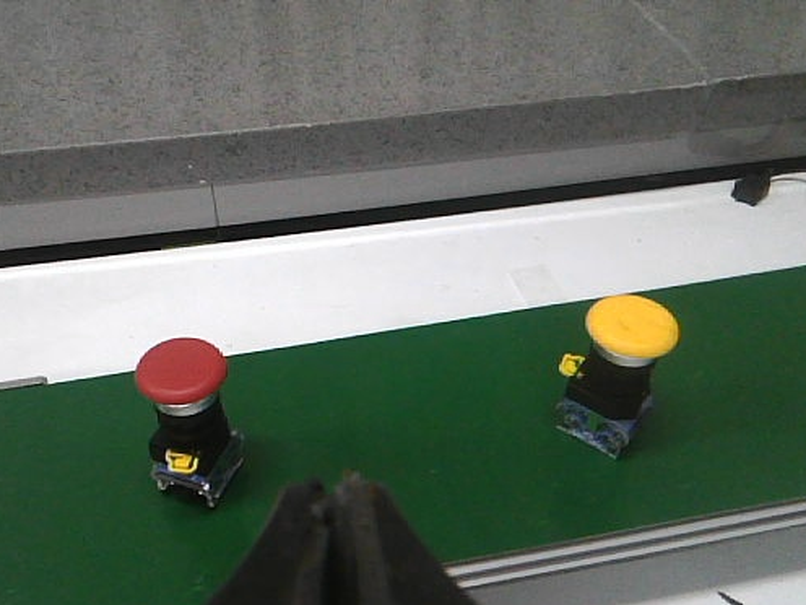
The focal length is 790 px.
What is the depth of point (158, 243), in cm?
61.9
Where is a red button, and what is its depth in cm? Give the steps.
Location: (184, 369)
Endpoints: (135, 371), (226, 371)
Size in the image = 226 - 135 = 91 px
True size ~ 3.7 cm
Distance = focal length * true size / size in the image = 790 * 3.7 / 91 = 32.1 cm
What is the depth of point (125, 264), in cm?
60.4
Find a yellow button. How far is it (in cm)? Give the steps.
Location: (631, 326)
Endpoints: (587, 326), (678, 326)
Size in the image = 678 - 587 = 91 px
True size ~ 3.8 cm
Distance = focal length * true size / size in the image = 790 * 3.8 / 91 = 33.0 cm
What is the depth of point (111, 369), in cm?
52.7
